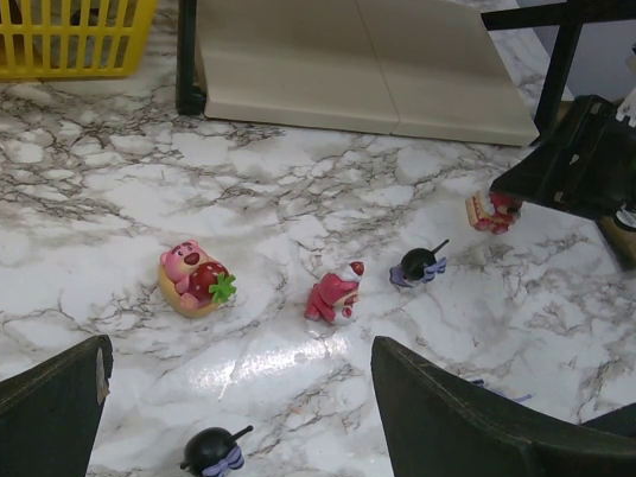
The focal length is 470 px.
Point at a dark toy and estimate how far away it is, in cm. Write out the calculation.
Position in the image: (418, 266)
Endpoints: (415, 249), (425, 281)
Span in pixels = sqrt((425 - 415)^2 + (281 - 249)^2) = 34 px
Physical span ≈ 3.2 cm
Distance from the camera = focal length * physical span / span in pixels = 470 * 3.2 / 34 = 44.2 cm
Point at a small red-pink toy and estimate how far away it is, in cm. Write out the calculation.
Position in the image: (334, 296)
Endpoints: (314, 286), (357, 295)
Span in pixels = sqrt((357 - 314)^2 + (295 - 286)^2) = 44 px
Physical span ≈ 3.8 cm
Distance from the camera = focal length * physical span / span in pixels = 470 * 3.8 / 44 = 40.6 cm
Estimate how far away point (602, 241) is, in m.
0.622
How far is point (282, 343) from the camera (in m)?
0.412
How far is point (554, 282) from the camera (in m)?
0.558
